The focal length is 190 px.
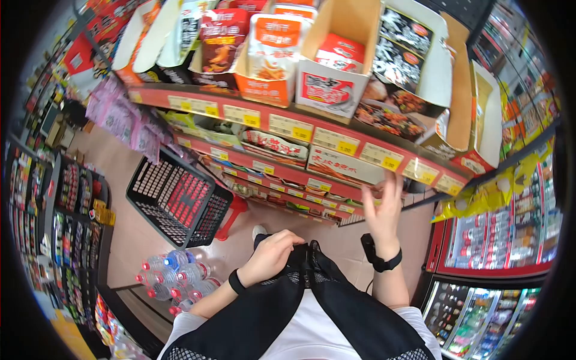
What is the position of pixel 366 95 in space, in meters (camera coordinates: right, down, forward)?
(0.085, -0.077, 0.174)

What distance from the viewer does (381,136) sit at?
0.706ft

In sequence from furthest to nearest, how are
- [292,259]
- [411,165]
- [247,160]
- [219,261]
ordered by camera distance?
[219,261]
[247,160]
[292,259]
[411,165]

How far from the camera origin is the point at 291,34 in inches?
6.91

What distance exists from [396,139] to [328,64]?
0.139 meters

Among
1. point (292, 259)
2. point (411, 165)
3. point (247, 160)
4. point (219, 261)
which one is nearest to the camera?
point (411, 165)

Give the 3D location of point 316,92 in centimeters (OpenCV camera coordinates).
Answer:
(3.2, -8.1, 18.8)

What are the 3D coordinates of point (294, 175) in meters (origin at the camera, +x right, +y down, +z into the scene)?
(0.021, 0.020, 0.479)

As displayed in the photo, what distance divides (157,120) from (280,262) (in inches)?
20.69

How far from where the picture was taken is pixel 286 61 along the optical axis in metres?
0.204

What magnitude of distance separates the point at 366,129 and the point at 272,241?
24.7 cm

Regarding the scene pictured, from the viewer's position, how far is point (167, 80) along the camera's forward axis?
238 mm

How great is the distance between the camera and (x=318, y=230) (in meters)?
1.325

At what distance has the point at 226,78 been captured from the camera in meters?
0.209

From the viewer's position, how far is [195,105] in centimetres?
27.1

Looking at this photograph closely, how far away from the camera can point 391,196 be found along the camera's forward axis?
0.261m

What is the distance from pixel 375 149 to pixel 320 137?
0.077 m

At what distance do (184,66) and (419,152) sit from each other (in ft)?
1.140

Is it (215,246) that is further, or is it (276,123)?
(215,246)

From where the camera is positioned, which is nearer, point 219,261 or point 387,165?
point 387,165

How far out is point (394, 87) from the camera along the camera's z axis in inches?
5.48

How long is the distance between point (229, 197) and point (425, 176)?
854mm
